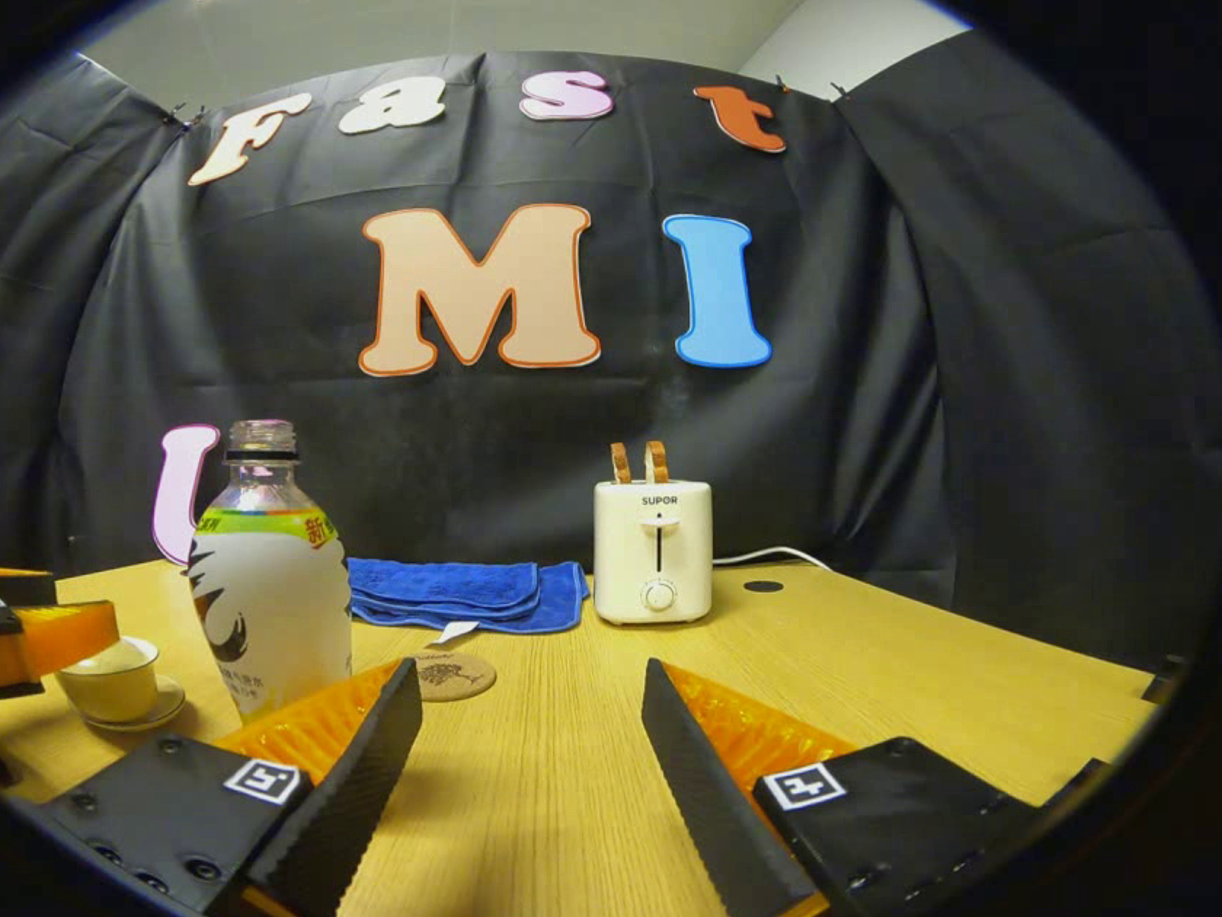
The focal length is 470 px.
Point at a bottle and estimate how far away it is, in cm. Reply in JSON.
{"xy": [268, 572], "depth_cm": 14.4}
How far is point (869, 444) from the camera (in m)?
0.696
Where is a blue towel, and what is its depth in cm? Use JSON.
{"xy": [565, 582], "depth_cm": 67.8}
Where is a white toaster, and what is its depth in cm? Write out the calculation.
Position in the image: (649, 514)
Opposite edges: (593, 538), (711, 540)
Size in pixels = sqrt((711 - 593)^2 + (540 - 538)^2) = 118 px
Real size: about 13.4 cm
Depth = focal length * real size / size in pixels = 470 * 13.4 / 118 = 53.4 cm
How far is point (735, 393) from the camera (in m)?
0.750
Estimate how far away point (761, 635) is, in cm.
43.8
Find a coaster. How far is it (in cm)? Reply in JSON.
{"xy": [456, 674], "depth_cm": 38.4}
